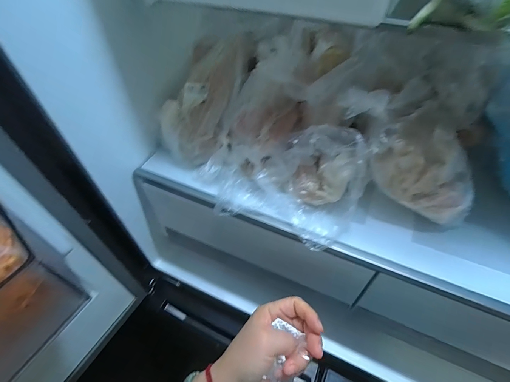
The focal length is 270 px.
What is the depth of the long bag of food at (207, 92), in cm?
42.1
